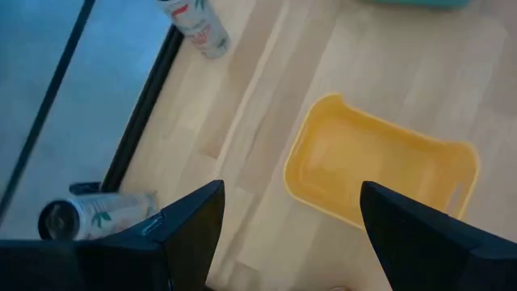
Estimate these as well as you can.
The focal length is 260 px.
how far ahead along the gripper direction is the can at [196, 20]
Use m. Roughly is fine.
I'd say 0.29 m.
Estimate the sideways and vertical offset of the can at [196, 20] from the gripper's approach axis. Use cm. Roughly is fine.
The gripper should go 10 cm left and 10 cm up.
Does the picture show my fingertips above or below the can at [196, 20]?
In the picture, the fingertips are below the can at [196, 20].
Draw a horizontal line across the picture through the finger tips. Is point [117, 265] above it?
No.
